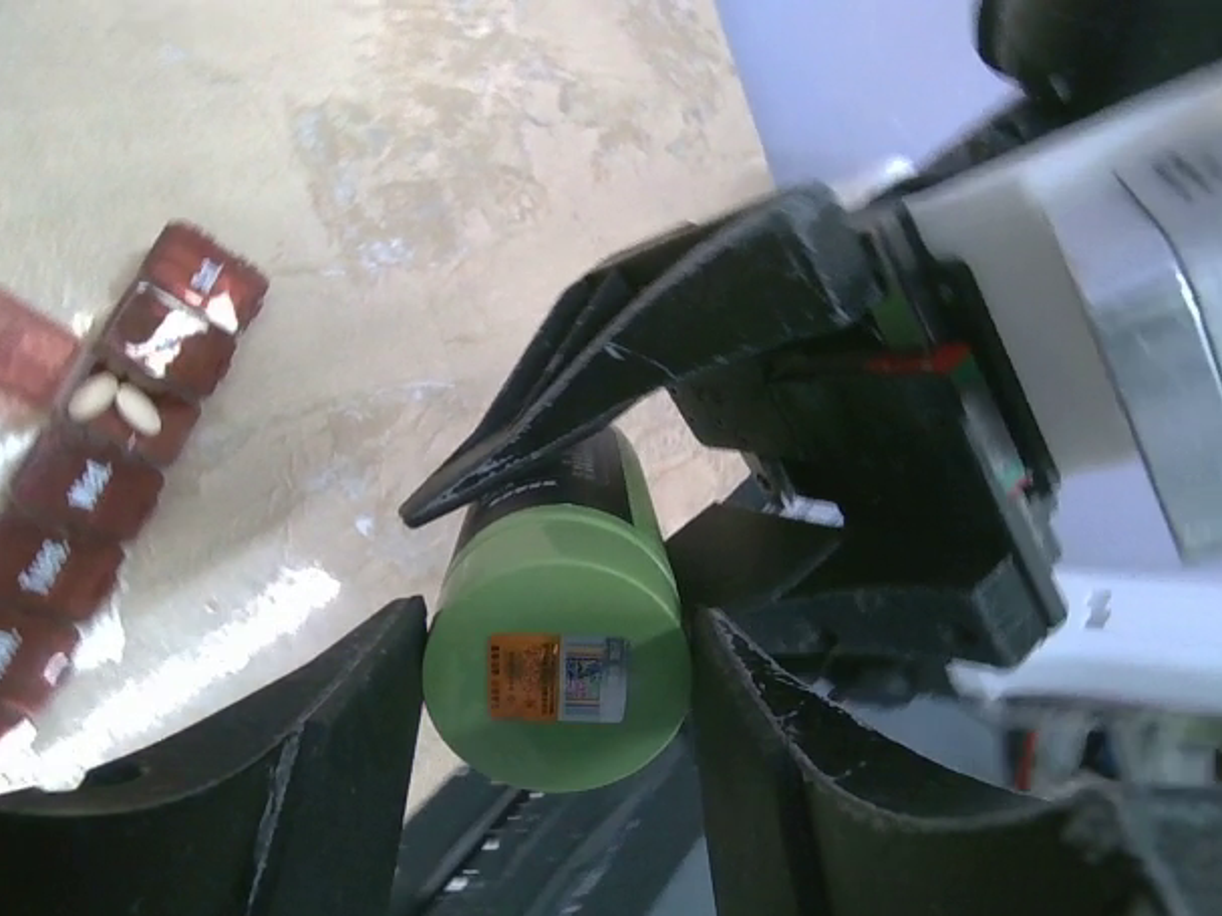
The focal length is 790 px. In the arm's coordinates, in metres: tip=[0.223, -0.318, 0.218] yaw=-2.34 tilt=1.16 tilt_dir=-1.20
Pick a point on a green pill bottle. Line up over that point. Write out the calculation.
Green pill bottle: pixel (558, 655)
Going straight down, the gripper lands at: (557, 618)
Offset right in the image ≈ -0.006 m
Offset up in the image ≈ -0.007 m
Image right, in the arm's axes = (cos(yaw), sin(yaw)) = (cos(-2.34), sin(-2.34)) = (-0.696, -0.718)
Image up, in the arm's axes = (-sin(yaw), cos(yaw)) = (0.718, -0.696)
Move = offset right × image right + offset up × image up = -0.006 × (-0.696, -0.718) + (-0.007) × (0.718, -0.696) = (-0.001, 0.009) m
Goal = tip + move = (0.223, -0.318) + (-0.001, 0.009) = (0.222, -0.309) m
Length of the move = √((-0.001)² + 0.009²) = 0.009 m
Lined up to begin with (within 0.02 m)? 0.009 < 0.02, so yes
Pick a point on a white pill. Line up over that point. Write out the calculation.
White pill: pixel (137, 411)
Going straight down, the gripper lands at: (557, 618)
Offset right in the image ≈ -0.024 m
Offset up in the image ≈ 0.068 m
Image right, in the arm's axes = (cos(yaw), sin(yaw)) = (cos(-2.34), sin(-2.34)) = (-0.696, -0.718)
Image up, in the arm's axes = (-sin(yaw), cos(yaw)) = (0.718, -0.696)
Move = offset right × image right + offset up × image up = -0.024 × (-0.696, -0.718) + 0.068 × (0.718, -0.696) = (0.066, -0.030) m
Goal = tip + move = (0.223, -0.318) + (0.066, -0.030) = (0.289, -0.348) m
Length of the move = √(0.066² + (-0.030)²) = 0.072 m
Lined up to begin with (within 0.02 m)? 0.072 ≥ 0.02, so no
